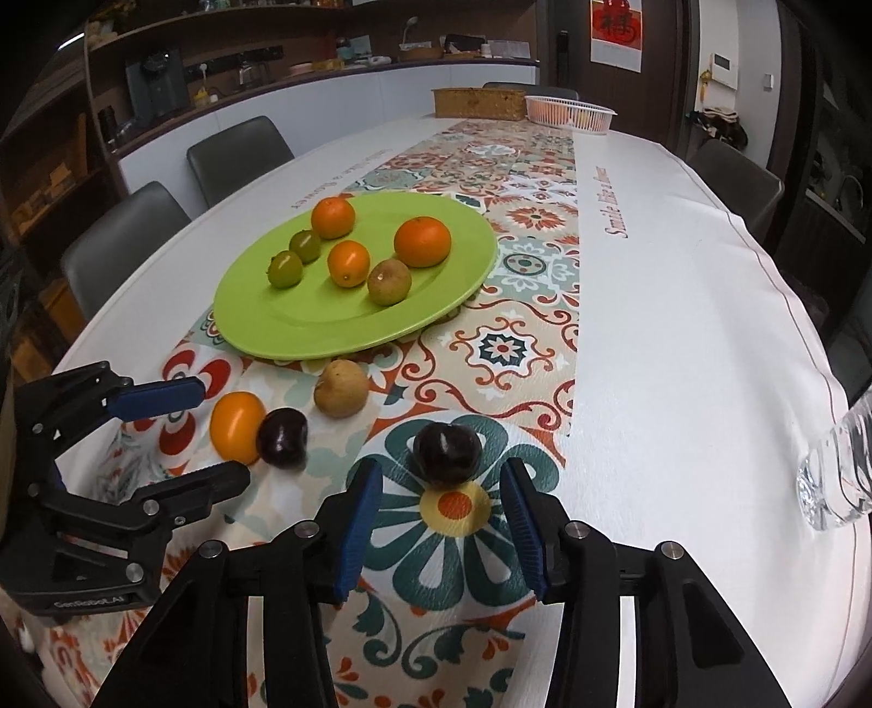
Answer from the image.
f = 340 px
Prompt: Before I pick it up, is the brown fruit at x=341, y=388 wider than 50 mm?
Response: No.

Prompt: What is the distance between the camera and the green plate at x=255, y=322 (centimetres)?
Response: About 19.4 cm.

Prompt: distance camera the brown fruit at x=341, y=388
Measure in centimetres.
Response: About 14.8 cm.

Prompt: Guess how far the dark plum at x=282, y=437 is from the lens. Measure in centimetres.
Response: About 13.2 cm.

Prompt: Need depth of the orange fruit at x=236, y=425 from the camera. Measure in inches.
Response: About 5.3 in.

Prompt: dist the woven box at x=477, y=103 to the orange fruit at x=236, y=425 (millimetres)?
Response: About 990 mm.

